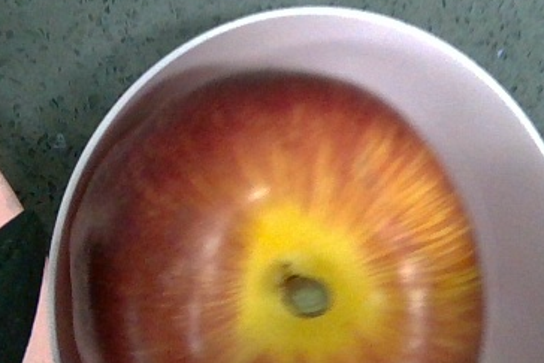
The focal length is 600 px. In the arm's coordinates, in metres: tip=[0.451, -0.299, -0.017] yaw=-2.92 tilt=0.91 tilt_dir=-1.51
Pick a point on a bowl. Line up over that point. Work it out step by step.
Bowl: at (490, 148)
Spot straight below the gripper: (295, 232)
Offset right in the picture: about 0.051 m
Offset up in the picture: about 0.024 m
Picture right, in the arm's axes = (cos(yaw), sin(yaw)) = (cos(-2.92), sin(-2.92)) = (-0.976, -0.220)
Picture up, in the arm's axes = (-sin(yaw), cos(yaw)) = (0.220, -0.976)
Move = offset right * picture right + offset up * picture up = 0.051 * (-0.976, -0.220) + 0.024 * (0.220, -0.976) = (-0.044, -0.035) m
Goal = tip + move = (0.451, -0.299) + (-0.044, -0.035) = (0.407, -0.334) m
Distance to move = sqrt((-0.044)^2 + (-0.035)^2) = 0.056 m
Lined up already (within 0.02 m)? 0.056 >= 0.02, so no
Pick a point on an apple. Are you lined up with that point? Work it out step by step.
Apple: at (274, 257)
Spot straight below the gripper: (295, 232)
Offset right in the picture: about -0.006 m
Offset up in the picture: about -0.005 m
Picture right, in the arm's axes = (cos(yaw), sin(yaw)) = (cos(-2.92), sin(-2.92)) = (-0.976, -0.220)
Picture up, in the arm's axes = (-sin(yaw), cos(yaw)) = (0.220, -0.976)
Move = offset right * picture right + offset up * picture up = -0.006 * (-0.976, -0.220) + (-0.005) * (0.220, -0.976) = (0.005, 0.006) m
Goal = tip + move = (0.451, -0.299) + (0.005, 0.006) = (0.456, -0.293) m
Distance to move = sqrt(0.005^2 + 0.006^2) = 0.008 m
Lined up (within 0.02 m)? 0.008 < 0.02, so yes
